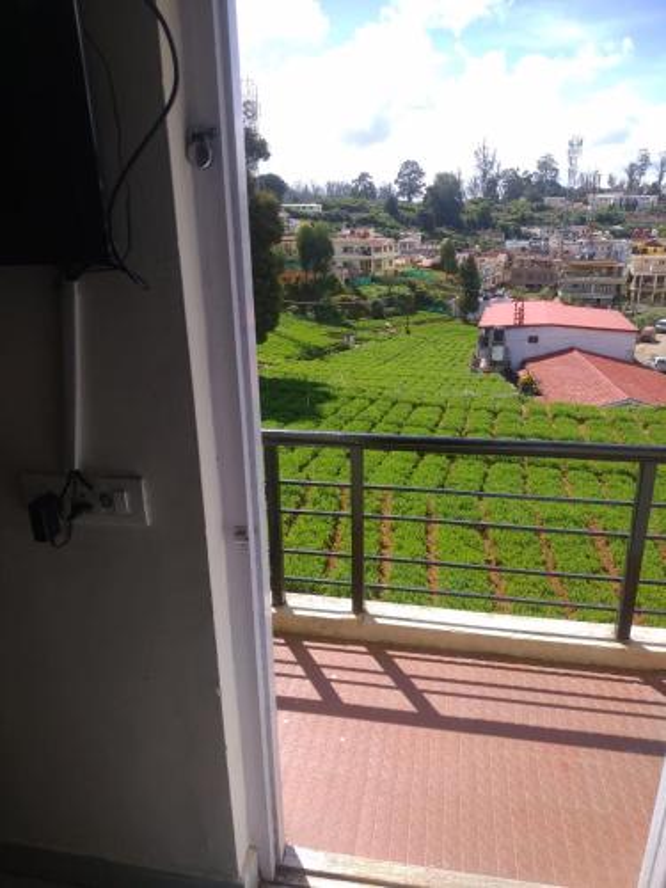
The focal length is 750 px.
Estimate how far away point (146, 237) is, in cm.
176.2
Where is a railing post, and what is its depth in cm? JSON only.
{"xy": [636, 549], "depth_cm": 328.8}
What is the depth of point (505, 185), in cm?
314.9
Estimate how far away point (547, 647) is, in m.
3.443
